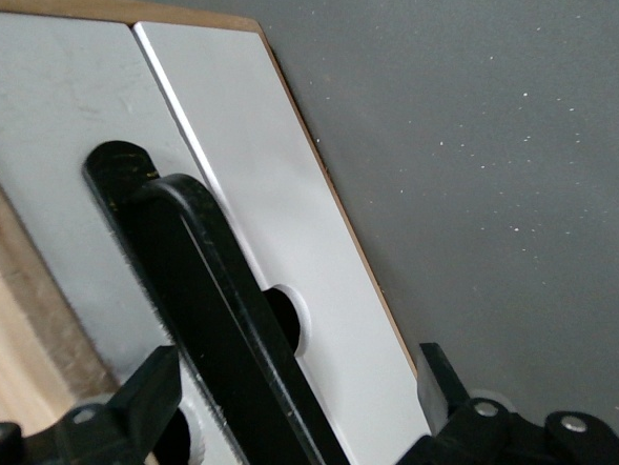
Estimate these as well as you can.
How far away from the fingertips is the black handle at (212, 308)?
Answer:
Approximately 0.043 meters.
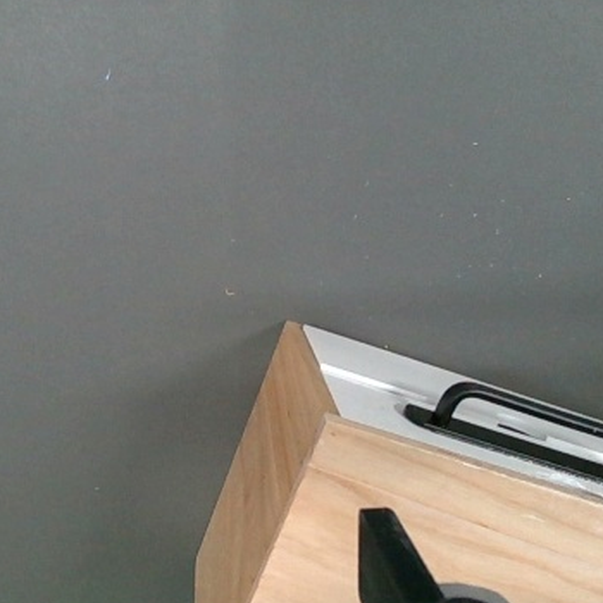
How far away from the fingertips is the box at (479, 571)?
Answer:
Approximately 0.313 meters.
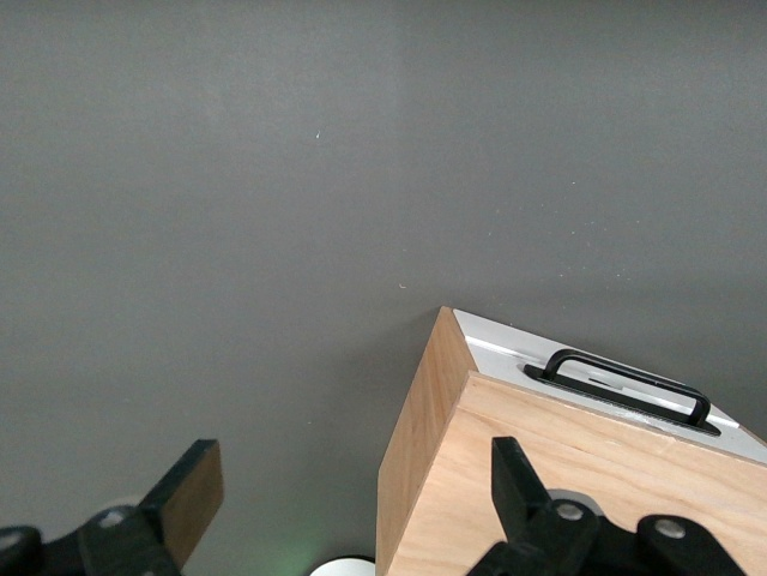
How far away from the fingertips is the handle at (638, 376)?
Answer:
Approximately 0.359 meters.
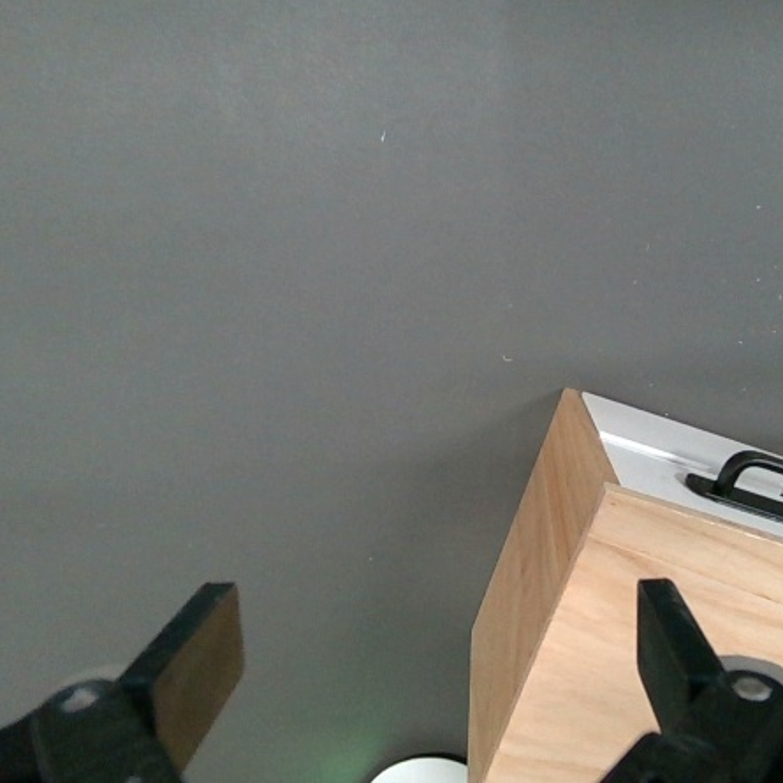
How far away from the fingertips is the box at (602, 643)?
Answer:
Approximately 0.274 meters.
